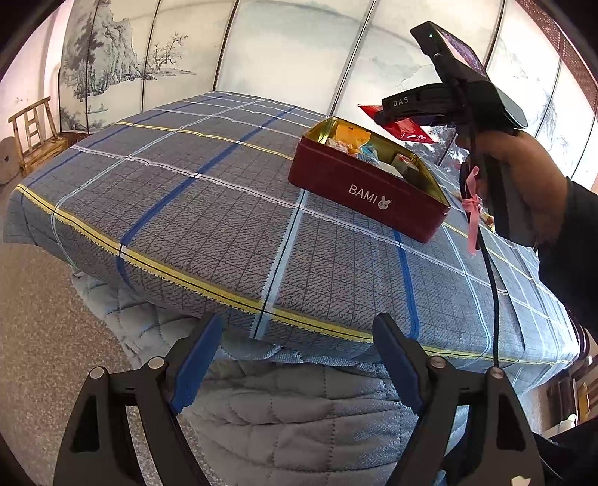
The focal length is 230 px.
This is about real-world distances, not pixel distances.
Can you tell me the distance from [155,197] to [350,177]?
178mm

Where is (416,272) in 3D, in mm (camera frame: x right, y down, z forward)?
(108, 17, 190)

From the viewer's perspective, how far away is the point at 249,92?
0.742m

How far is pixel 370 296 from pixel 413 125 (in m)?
0.222

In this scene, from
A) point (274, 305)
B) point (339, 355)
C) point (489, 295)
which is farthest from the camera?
point (489, 295)

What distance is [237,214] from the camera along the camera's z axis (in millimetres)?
174

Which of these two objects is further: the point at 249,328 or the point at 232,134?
the point at 232,134

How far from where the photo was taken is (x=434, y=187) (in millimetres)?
255

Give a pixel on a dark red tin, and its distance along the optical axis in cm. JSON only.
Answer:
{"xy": [368, 194], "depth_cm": 21.6}

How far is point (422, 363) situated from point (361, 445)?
0.370 ft

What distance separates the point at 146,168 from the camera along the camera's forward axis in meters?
0.187

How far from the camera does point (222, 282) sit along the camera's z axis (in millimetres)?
129

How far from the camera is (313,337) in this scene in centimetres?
13.9

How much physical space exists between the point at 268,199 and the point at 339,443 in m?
0.210

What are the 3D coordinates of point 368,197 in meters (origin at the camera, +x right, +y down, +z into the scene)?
(0.071, -0.056, 0.218)

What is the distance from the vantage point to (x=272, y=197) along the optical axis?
204 mm

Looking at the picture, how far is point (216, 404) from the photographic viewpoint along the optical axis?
17.2 centimetres

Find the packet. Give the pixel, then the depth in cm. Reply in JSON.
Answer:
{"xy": [406, 128], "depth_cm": 22.3}

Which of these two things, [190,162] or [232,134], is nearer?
[190,162]
